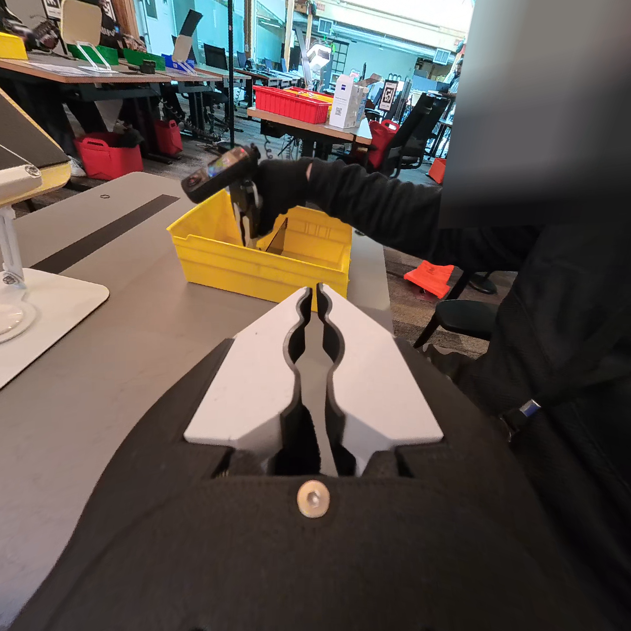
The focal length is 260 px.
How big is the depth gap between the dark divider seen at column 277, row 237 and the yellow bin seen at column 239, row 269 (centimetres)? about 9.2 centimetres
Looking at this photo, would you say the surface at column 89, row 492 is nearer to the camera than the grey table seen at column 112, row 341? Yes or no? yes
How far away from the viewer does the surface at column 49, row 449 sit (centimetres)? about 26.2 centimetres
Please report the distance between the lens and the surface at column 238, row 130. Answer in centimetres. about 458.2 centimetres
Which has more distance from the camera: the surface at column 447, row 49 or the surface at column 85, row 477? the surface at column 447, row 49
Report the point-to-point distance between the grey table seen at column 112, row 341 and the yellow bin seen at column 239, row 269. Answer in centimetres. about 20.0 centimetres
